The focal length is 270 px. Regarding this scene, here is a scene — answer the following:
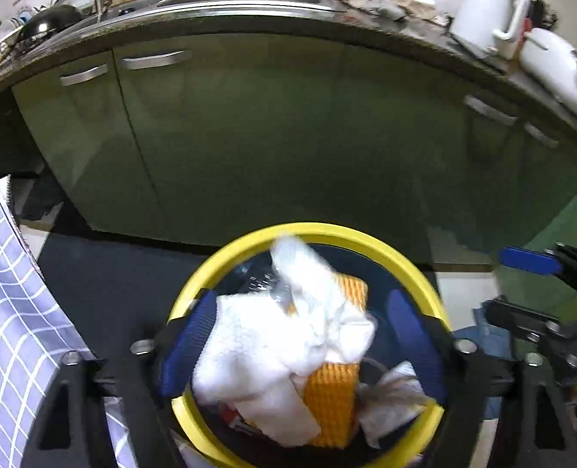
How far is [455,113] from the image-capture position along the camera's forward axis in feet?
1.247

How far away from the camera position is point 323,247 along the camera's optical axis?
24.1 centimetres

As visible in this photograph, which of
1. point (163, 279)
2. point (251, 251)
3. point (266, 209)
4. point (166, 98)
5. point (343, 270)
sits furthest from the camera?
point (163, 279)

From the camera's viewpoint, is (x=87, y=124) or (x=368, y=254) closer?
(x=368, y=254)

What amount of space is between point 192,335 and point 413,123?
0.481m

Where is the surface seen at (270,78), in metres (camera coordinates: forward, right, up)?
(0.374, -0.031, 0.250)

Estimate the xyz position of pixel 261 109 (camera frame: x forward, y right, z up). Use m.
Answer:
(0.427, -0.049, 0.218)

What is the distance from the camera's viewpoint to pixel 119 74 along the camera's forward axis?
0.348m

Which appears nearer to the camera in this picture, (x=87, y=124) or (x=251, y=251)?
(x=251, y=251)

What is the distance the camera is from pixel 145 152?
517 mm

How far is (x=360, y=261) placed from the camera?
24.1cm

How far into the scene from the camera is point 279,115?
437 millimetres

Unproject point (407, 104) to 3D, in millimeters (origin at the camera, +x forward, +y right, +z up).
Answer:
(386, 205, 224)

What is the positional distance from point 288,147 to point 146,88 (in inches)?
11.91

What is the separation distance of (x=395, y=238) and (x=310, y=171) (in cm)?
37.1

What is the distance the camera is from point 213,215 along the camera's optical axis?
0.709 m

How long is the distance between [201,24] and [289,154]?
0.989 feet

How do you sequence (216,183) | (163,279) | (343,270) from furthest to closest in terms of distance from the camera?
1. (163,279)
2. (216,183)
3. (343,270)

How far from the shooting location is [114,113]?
422 millimetres

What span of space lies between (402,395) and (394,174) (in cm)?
47.1

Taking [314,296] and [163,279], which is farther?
[163,279]

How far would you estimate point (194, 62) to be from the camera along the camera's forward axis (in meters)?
0.348

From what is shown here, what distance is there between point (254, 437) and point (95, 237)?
109.9 centimetres
